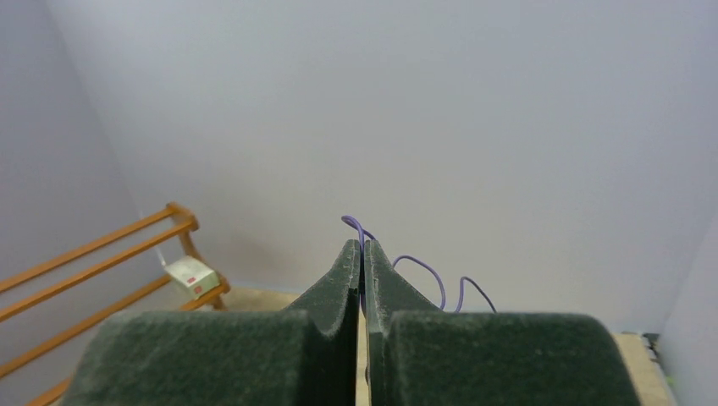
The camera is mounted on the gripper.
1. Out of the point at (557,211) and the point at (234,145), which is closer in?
the point at (557,211)
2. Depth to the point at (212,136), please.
around 75.5 centimetres
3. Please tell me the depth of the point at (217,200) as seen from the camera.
around 84.0 centimetres
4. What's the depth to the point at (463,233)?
around 71.4 centimetres
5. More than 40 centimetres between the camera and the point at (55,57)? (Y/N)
Y
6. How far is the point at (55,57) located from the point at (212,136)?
around 35.5 centimetres
